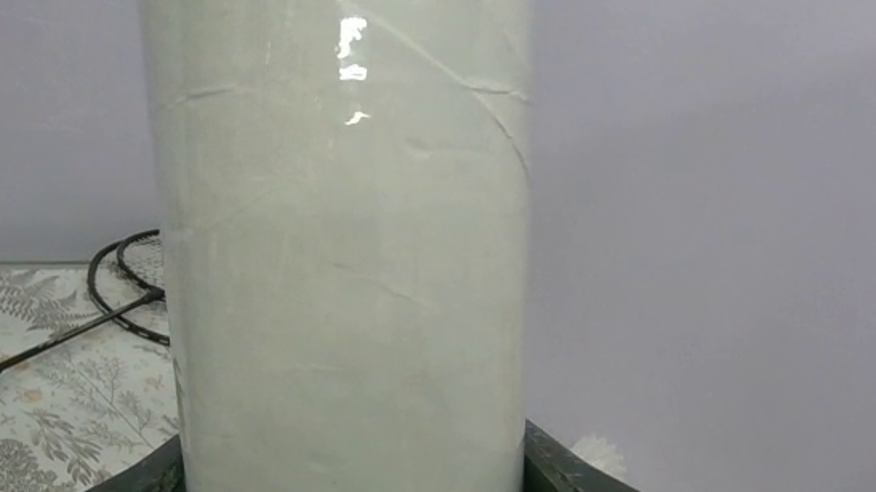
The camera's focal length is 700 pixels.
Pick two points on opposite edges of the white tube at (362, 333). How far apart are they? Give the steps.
True size ≈ 5.0 cm
Opposite edges: (172, 333), (519, 333)
Apparent size = 519 - 172 = 347 px
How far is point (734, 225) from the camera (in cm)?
60.2
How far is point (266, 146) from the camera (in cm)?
8.5
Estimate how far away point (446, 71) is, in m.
0.086
